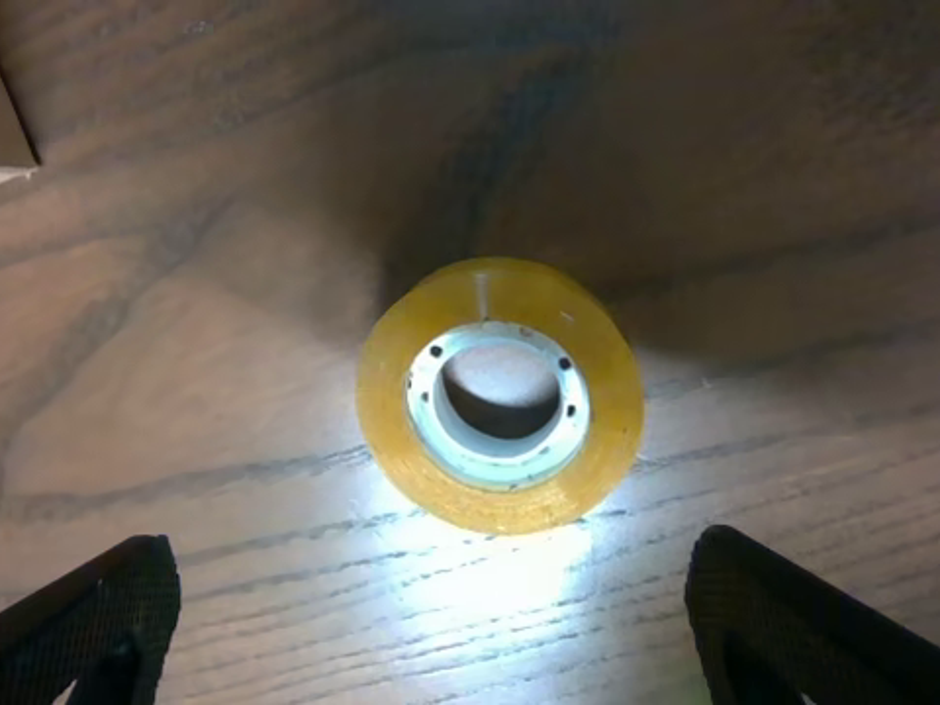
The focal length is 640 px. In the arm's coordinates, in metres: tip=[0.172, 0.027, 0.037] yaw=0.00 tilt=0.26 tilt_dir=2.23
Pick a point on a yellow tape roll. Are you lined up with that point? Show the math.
Yellow tape roll: at (500, 392)
Spot straight below the gripper: (454, 486)
Error right in the image ~ 0.007 m
Error up in the image ~ 0.014 m
Image right, in the arm's axes = (cos(yaw), sin(yaw)) = (cos(0.00), sin(0.00)) = (1.000, 0.000)
Image up, in the arm's axes = (-sin(yaw), cos(yaw)) = (0.000, 1.000)
Move = error right * image right + error up * image up = 0.007 * (1.000, 0.000) + 0.014 * (0.000, 1.000) = (0.007, 0.014) m
New position = tip + move = (0.172, 0.027) + (0.007, 0.014) = (0.179, 0.041) m
Distance to move = sqrt(0.007**2 + 0.014**2) = 0.016 m
Lined up (within 0.02 m)? 0.016 < 0.02, so yes
